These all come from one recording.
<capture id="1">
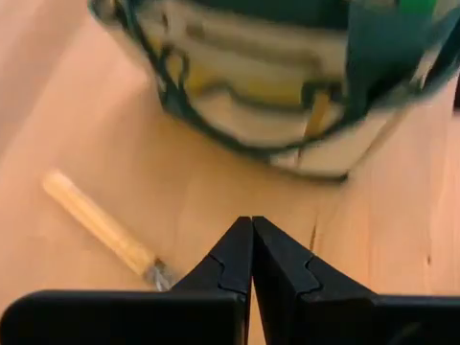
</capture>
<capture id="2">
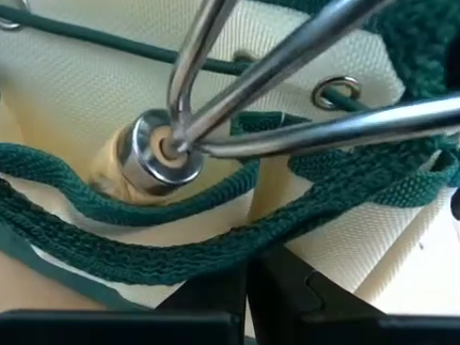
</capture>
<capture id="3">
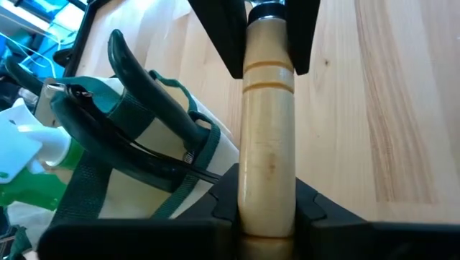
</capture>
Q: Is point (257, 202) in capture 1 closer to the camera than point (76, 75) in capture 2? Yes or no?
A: no
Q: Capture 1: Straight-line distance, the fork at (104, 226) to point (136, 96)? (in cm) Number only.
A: 11.7
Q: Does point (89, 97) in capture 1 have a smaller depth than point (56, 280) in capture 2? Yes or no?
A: no
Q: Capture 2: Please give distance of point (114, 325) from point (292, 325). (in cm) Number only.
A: 3.7
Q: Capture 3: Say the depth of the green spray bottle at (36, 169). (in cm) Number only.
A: 12.6
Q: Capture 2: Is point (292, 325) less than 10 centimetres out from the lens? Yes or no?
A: yes
